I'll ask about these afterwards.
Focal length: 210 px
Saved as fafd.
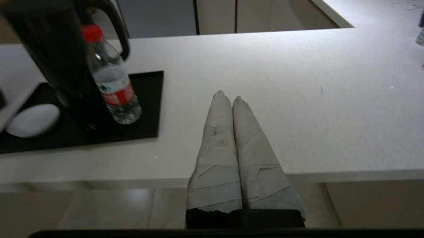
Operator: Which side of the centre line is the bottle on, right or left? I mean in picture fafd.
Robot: left
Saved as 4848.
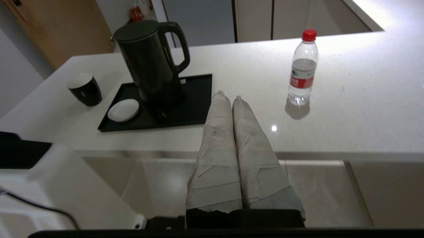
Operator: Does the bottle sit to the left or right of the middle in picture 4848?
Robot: right
